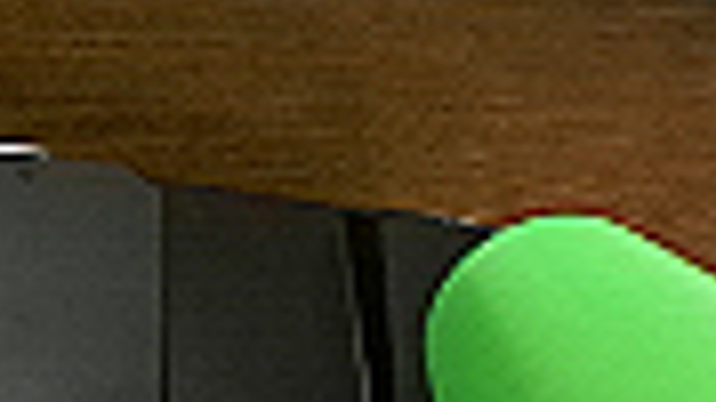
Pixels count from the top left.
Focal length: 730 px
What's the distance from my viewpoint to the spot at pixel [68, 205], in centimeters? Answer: 47.5 centimeters
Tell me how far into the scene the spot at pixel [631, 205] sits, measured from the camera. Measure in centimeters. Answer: 123.8 centimeters
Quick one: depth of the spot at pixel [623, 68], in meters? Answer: 1.303 meters
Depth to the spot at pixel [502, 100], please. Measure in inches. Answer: 44.7 inches
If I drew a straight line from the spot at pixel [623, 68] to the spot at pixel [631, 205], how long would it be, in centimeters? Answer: 25.0 centimeters
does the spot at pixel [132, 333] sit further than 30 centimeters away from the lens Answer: yes
